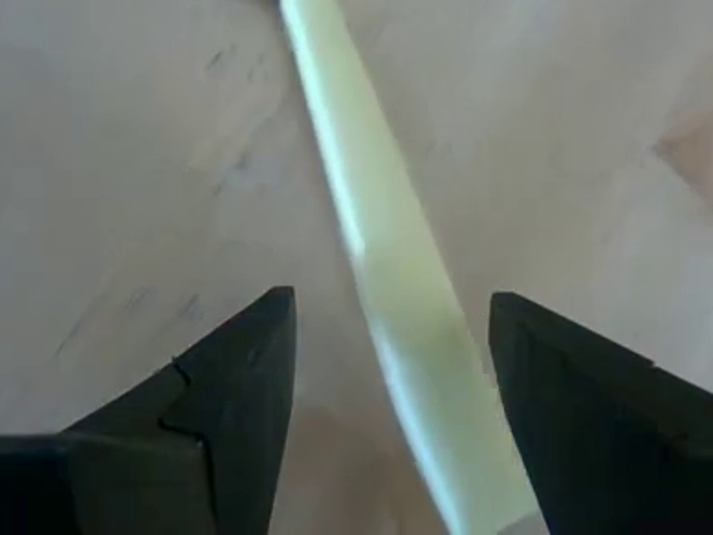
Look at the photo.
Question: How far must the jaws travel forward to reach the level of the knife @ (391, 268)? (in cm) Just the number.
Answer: 1.0

